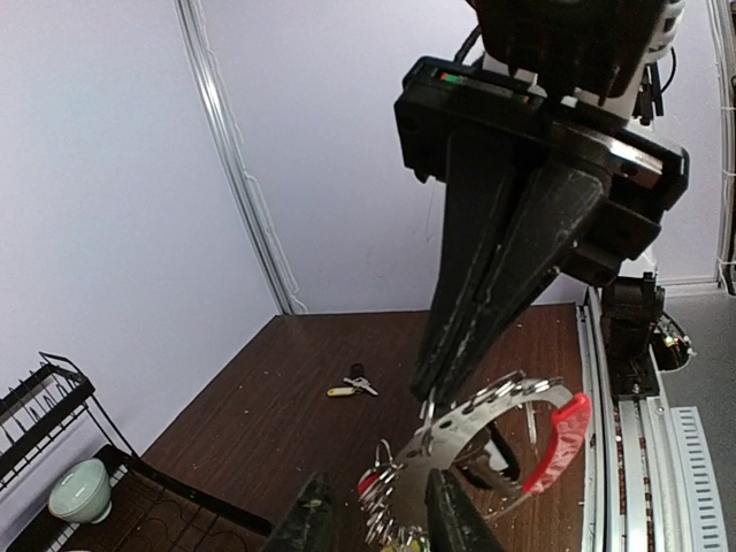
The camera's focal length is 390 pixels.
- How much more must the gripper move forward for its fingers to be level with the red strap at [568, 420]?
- 1.1 in
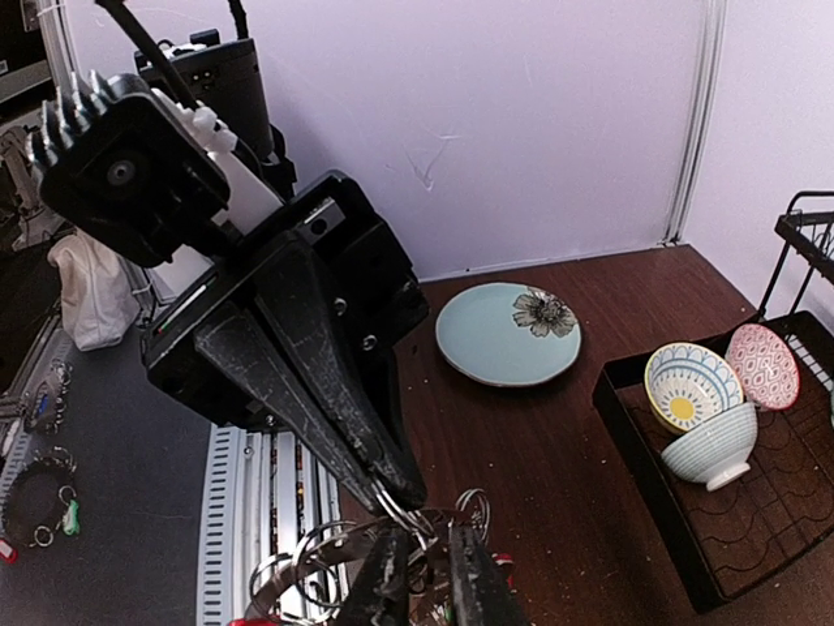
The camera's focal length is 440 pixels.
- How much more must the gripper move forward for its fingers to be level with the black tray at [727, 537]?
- 5.8 in
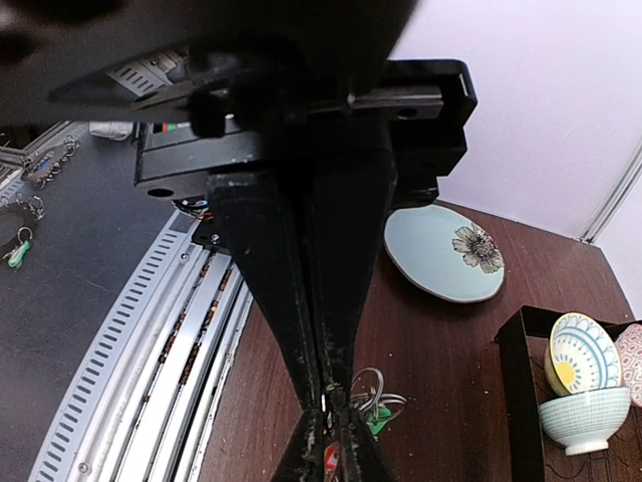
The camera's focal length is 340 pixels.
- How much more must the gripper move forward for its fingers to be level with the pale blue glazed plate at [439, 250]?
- 15.0 in
